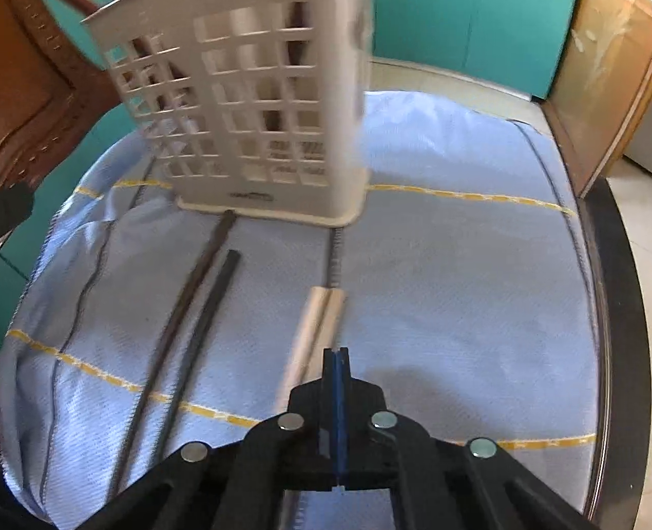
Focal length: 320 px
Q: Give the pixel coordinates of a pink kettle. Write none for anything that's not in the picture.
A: none
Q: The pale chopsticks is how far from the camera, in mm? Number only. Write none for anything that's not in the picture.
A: 157
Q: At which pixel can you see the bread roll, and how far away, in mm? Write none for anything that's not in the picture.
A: none
